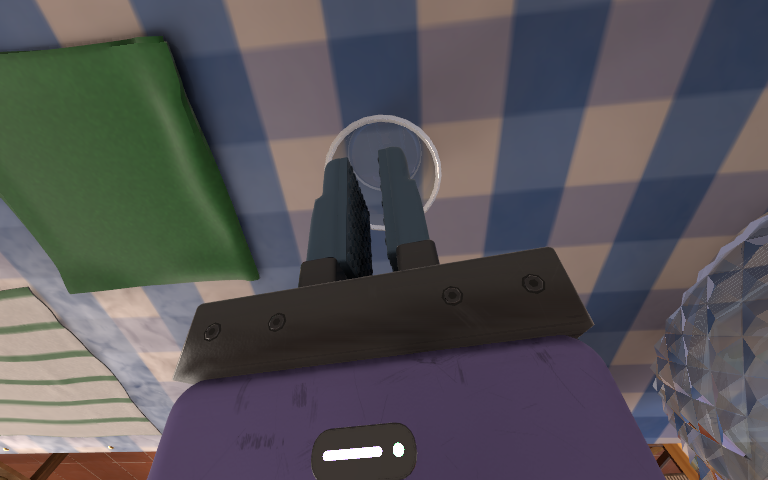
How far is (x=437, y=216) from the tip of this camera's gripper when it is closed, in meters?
0.124

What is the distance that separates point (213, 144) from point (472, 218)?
221 mm

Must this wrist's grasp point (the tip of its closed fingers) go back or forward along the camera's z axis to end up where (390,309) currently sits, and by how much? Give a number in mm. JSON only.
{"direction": "back", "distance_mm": 65}

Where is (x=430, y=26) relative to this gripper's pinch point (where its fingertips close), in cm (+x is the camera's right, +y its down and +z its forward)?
(3.5, -11.1, 4.7)

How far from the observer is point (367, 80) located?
191 millimetres

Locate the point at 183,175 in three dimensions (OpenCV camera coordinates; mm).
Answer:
(-164, -53, 223)

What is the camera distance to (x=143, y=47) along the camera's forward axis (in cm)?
17.8

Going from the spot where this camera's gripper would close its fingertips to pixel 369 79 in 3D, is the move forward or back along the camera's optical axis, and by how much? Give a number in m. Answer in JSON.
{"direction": "forward", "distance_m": 0.062}

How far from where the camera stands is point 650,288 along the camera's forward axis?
0.275 m

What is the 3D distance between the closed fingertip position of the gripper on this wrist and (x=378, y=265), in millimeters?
148

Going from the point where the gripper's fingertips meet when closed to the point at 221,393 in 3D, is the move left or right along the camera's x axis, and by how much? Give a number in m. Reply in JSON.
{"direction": "left", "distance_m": 0.031}

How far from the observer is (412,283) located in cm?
6.7

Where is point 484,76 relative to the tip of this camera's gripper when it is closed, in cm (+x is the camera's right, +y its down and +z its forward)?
(7.4, -8.7, 6.0)

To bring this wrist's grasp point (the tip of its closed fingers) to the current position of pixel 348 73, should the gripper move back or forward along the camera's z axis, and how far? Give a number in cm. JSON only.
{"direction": "forward", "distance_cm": 6.0}

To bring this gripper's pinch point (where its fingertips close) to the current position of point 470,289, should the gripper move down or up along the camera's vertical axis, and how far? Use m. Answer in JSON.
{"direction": "down", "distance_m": 0.037}

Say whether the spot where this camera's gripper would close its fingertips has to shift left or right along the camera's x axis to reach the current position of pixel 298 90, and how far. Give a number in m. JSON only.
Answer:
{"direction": "left", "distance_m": 0.056}

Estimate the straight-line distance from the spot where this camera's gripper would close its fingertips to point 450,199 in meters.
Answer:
0.122

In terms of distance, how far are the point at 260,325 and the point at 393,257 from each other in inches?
1.59

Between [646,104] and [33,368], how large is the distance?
28.32 inches

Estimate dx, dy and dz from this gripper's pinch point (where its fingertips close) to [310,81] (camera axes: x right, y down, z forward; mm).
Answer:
(-46, -86, 63)
